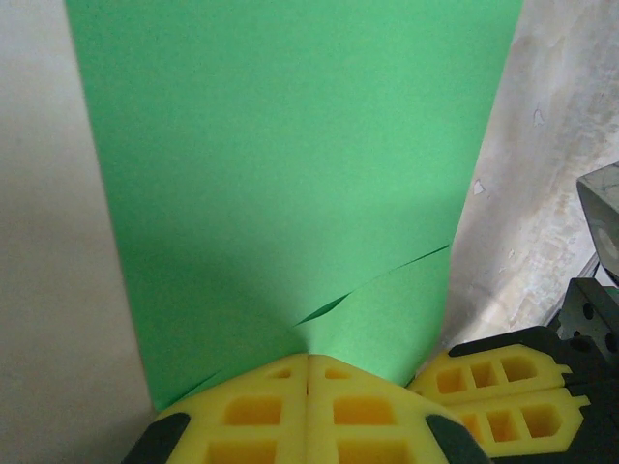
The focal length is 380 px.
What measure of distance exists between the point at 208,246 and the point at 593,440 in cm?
12.1

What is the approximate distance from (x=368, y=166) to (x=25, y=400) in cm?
7.4

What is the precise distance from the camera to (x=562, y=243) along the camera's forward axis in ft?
0.98

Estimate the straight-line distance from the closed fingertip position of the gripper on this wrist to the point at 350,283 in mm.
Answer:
25

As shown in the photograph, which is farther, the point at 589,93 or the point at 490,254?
the point at 589,93

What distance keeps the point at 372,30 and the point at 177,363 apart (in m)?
0.07

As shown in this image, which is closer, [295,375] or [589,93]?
[295,375]

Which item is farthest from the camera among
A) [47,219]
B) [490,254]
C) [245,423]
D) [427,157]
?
[490,254]

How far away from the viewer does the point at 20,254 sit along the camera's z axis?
4.4cm

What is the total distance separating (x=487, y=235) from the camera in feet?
0.53

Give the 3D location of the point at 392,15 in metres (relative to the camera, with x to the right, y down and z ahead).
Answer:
(0.018, -0.044, 0.075)

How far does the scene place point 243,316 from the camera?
2.91 inches

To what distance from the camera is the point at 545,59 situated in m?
0.14

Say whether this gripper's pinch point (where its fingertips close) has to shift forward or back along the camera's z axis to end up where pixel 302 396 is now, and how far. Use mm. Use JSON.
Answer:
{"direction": "back", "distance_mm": 23}

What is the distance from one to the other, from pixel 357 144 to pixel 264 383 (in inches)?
2.08

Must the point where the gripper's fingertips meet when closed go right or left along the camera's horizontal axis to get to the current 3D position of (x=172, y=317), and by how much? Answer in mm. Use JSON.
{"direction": "left", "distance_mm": 22}

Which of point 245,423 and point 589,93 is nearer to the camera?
point 245,423

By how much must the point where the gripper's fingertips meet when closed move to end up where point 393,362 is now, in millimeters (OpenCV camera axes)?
(31, 11, 41)

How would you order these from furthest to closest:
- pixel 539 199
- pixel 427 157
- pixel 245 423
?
pixel 539 199 → pixel 427 157 → pixel 245 423

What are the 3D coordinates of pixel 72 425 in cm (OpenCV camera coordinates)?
(-3.4, 2.8, 5.6)

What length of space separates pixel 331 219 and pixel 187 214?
1.36 inches

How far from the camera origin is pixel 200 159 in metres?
0.06

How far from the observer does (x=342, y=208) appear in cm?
8.5

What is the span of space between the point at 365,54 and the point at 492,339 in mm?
123

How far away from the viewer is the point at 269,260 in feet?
0.24

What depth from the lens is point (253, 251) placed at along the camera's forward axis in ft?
0.23

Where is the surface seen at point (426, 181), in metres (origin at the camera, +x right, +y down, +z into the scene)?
(0.035, -0.015, 0.107)
